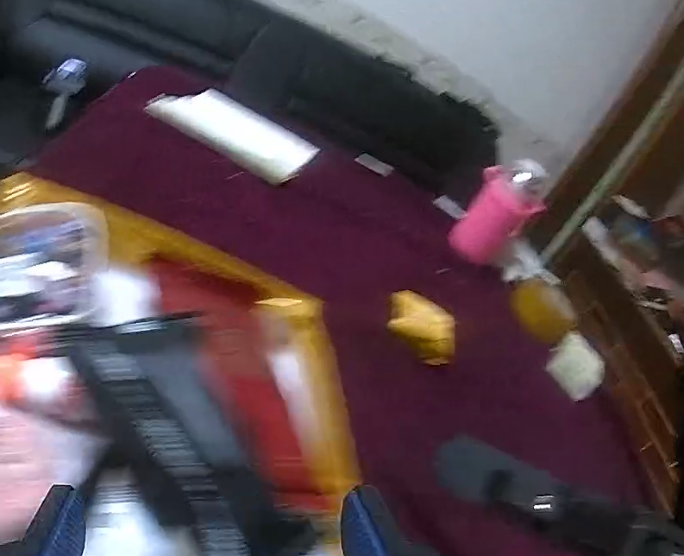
**What is the depth value of the spot at x=72, y=249?
[A] 0.362 meters
[B] 0.120 meters
[C] 0.251 meters
[D] 0.173 meters**
[C]

**Which one is deeper in the image, the spot at x=117, y=224 or the spot at x=21, y=413?
[A] the spot at x=117, y=224
[B] the spot at x=21, y=413**
[A]

**Where along the depth axis is the spot at x=487, y=87, counting from the camera?
[A] 3.132 meters
[B] 1.862 meters
[C] 0.658 meters
[D] 1.107 meters**
[B]

**Please tell me the depth of the spot at x=629, y=129 as seen from the camera.
[A] 1.011 meters
[B] 2.823 meters
[C] 1.689 meters**
[C]

**Which sits closer to the camera, the spot at x=238, y=449 or the spot at x=284, y=368, in this frame?
[A] the spot at x=238, y=449
[B] the spot at x=284, y=368**
[A]

